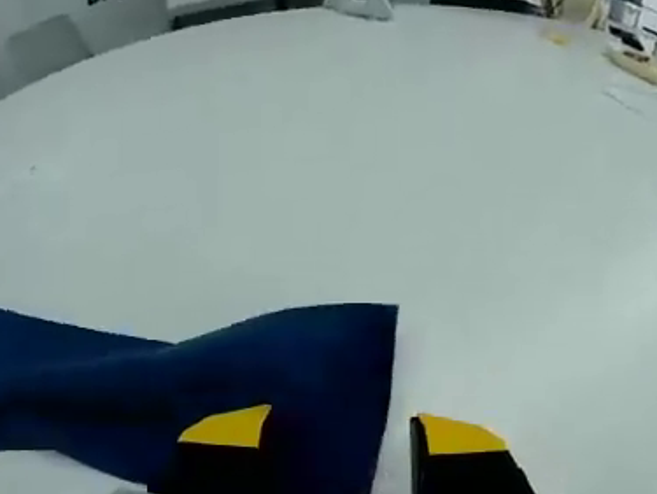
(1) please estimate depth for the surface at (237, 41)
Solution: Roughly 21.4 in from the viewpoint.
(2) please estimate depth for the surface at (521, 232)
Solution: Roughly 7.7 in from the viewpoint.
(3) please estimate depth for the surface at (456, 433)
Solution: Roughly 3.4 in from the viewpoint.
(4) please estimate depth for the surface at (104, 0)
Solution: Roughly 64.1 in from the viewpoint.
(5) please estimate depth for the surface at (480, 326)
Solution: Roughly 6.1 in from the viewpoint.
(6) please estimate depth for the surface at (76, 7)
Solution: Roughly 61.6 in from the viewpoint.
